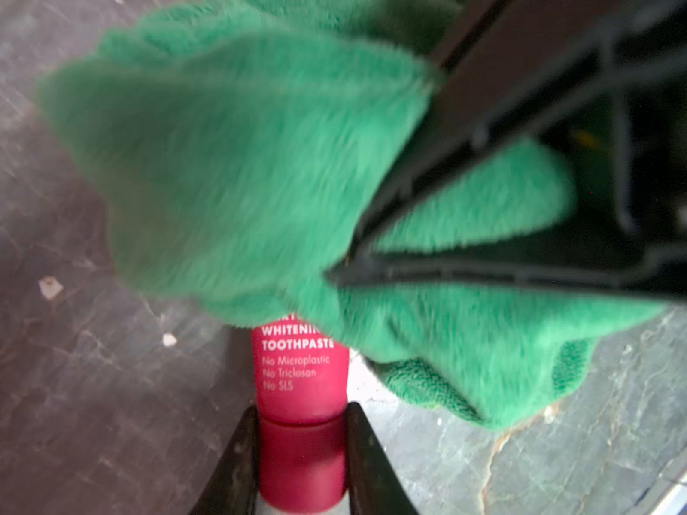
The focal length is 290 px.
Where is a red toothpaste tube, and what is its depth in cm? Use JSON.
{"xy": [300, 362], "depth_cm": 8.2}
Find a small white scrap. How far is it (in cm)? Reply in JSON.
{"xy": [51, 286], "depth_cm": 10.1}
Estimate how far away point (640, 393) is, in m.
0.131
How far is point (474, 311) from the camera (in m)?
0.074
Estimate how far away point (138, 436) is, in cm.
10.2
